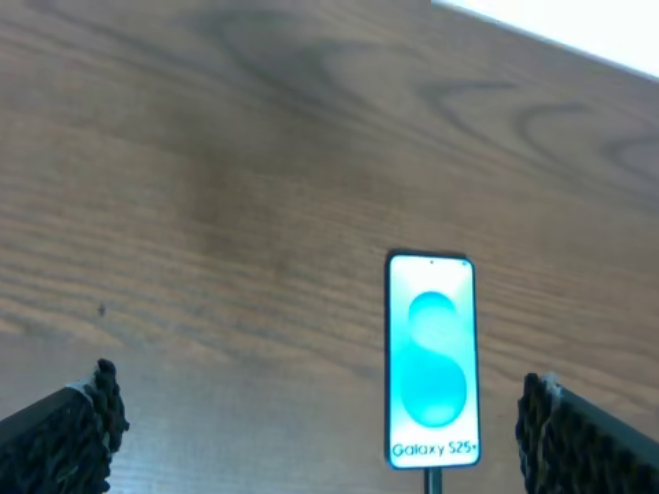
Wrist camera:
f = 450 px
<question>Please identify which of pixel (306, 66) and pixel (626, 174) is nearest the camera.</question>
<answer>pixel (306, 66)</answer>
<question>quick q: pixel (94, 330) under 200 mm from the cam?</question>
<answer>no</answer>
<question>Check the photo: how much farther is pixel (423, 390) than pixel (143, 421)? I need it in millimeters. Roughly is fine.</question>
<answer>approximately 48 mm</answer>
